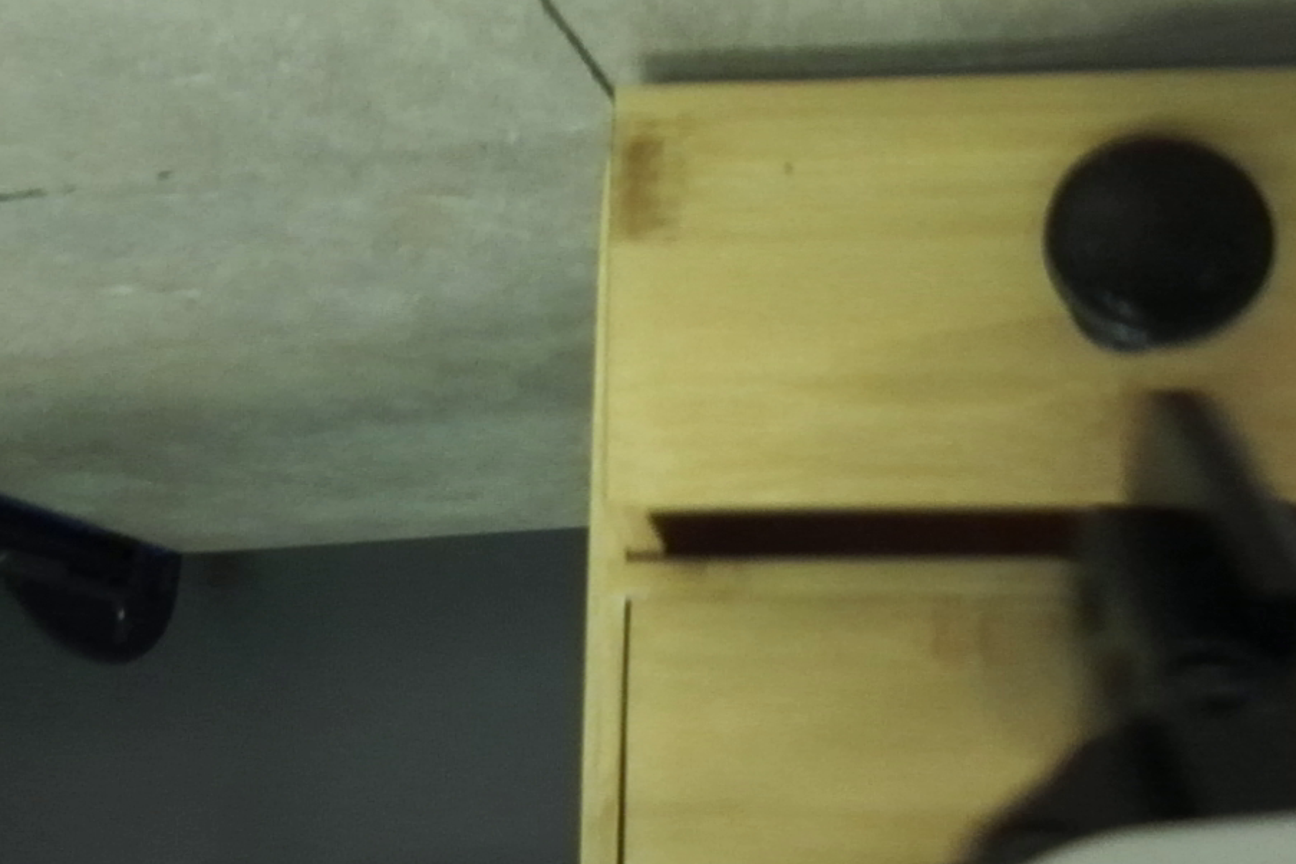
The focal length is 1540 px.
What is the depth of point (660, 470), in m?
0.23
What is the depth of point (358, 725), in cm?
62.8
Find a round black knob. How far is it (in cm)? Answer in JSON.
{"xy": [1158, 237], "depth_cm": 22.4}
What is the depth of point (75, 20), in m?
0.24
